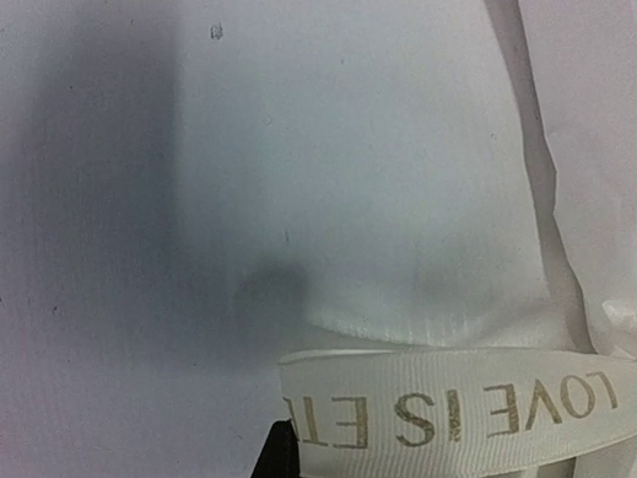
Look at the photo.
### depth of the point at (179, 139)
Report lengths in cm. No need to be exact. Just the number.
11

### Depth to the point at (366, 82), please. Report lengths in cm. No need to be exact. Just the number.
12

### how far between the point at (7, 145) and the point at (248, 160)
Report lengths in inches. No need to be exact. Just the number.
3

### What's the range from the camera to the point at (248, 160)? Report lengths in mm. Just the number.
110

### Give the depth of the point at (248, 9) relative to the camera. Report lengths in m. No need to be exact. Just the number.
0.11

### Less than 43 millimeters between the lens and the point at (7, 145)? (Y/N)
N

